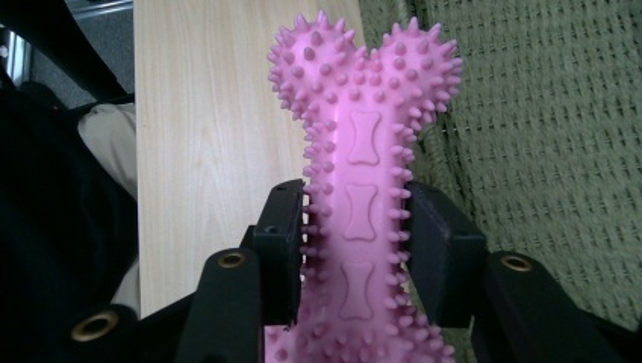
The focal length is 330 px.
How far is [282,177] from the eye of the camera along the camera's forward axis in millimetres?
295

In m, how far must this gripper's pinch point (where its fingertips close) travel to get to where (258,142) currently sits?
0.208

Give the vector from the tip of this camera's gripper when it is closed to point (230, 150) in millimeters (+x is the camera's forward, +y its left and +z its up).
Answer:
(193, 92, 35)

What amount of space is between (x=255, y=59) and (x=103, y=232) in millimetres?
256

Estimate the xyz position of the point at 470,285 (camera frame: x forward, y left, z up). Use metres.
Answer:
(0.069, -0.032, -0.022)

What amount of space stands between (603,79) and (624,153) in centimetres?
6.7

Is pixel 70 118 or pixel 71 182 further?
pixel 70 118

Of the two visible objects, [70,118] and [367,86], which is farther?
[70,118]

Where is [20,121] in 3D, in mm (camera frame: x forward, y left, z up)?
(352, 323, 64)

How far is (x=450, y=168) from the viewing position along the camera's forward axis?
27.7 cm

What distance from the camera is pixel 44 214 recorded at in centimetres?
32.8

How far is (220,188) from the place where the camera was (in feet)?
0.976

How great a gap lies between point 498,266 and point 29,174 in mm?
424

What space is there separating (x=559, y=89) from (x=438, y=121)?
0.109 meters

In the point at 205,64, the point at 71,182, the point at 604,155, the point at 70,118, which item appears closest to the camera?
the point at 604,155

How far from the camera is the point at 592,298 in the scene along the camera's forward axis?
9.64 inches

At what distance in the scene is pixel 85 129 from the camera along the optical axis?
1.346 ft

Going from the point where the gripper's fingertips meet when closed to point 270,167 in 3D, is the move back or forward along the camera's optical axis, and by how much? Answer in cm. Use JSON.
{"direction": "forward", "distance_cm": 18.6}

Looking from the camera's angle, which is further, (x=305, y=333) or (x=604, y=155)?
(x=604, y=155)

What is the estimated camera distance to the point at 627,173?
0.264 metres

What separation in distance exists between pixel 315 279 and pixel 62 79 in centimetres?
148.8

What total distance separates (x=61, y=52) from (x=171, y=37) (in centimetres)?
25.1

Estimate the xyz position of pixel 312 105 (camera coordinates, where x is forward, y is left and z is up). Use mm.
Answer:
(83, 2, 19)

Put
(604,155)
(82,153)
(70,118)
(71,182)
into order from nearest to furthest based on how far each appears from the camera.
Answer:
(604,155) < (71,182) < (82,153) < (70,118)

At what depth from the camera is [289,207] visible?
7.9 cm

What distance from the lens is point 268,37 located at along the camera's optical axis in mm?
330

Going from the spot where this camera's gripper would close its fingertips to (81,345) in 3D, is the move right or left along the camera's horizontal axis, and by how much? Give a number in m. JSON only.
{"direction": "left", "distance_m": 0.043}
